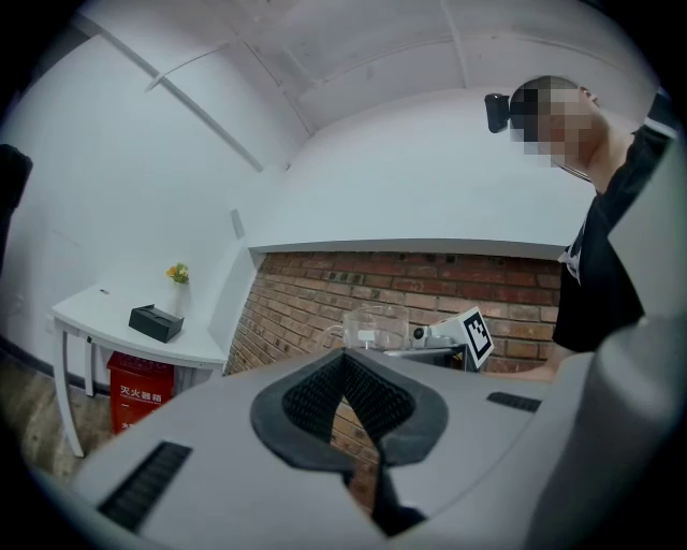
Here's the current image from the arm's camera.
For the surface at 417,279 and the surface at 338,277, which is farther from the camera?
The surface at 338,277.
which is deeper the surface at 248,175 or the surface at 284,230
The surface at 248,175.
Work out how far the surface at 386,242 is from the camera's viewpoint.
577 mm.
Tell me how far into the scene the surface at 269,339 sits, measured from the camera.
835 mm.
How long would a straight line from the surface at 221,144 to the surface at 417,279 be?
1672 mm.
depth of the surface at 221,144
907 mm.
